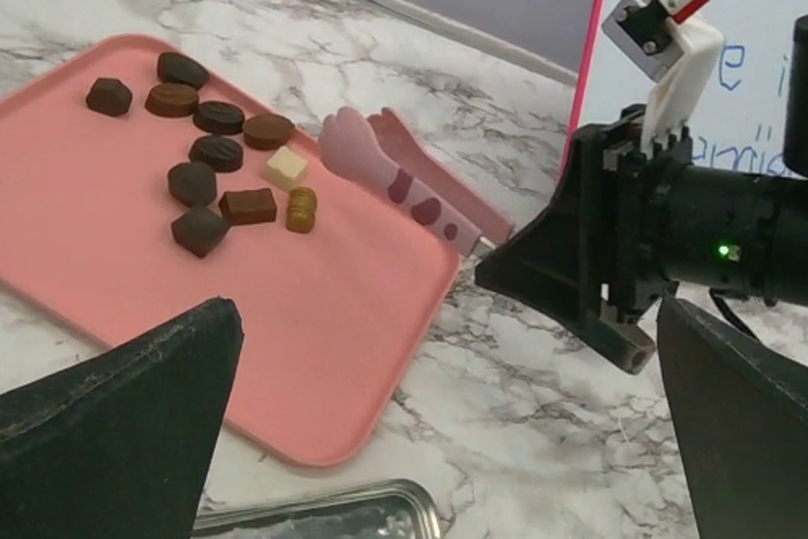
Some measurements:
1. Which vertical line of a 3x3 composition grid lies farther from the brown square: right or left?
Right
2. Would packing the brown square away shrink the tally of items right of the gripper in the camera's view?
No
